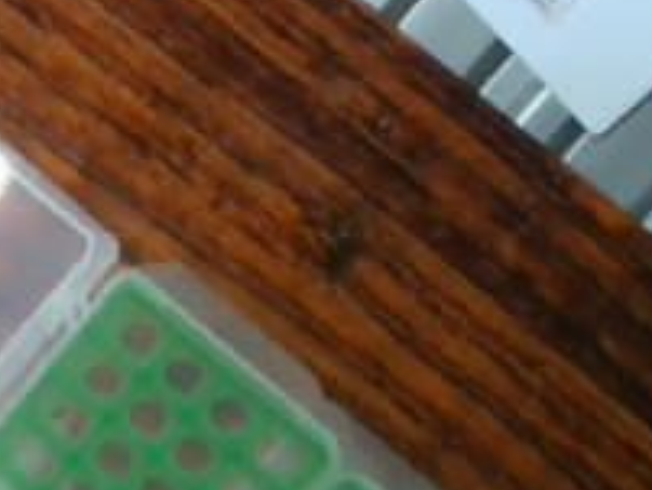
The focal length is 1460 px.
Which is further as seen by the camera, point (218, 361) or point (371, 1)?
point (371, 1)

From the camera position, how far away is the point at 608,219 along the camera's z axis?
1.872ft

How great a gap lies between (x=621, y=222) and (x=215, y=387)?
20.5cm

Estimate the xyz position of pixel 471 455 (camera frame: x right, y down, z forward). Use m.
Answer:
(0.056, 0.082, 0.577)

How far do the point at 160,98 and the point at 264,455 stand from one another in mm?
177

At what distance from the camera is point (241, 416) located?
0.434 m

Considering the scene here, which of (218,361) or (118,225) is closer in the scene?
(218,361)

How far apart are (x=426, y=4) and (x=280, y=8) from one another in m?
0.054

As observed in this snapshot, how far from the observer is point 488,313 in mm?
572

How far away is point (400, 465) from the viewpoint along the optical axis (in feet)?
1.834

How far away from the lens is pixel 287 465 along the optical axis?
437 millimetres

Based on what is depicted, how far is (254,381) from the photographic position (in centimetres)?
43.5

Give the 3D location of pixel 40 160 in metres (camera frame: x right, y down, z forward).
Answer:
(-0.110, -0.033, 0.560)

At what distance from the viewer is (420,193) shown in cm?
56.7

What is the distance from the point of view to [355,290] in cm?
57.0

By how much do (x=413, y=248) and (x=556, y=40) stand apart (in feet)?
0.305

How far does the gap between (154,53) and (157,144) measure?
35 millimetres

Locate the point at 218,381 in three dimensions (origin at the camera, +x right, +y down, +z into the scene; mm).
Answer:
(-32, 40, 433)

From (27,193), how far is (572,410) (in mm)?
225

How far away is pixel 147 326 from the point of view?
16.99 inches

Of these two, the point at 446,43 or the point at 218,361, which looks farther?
the point at 446,43
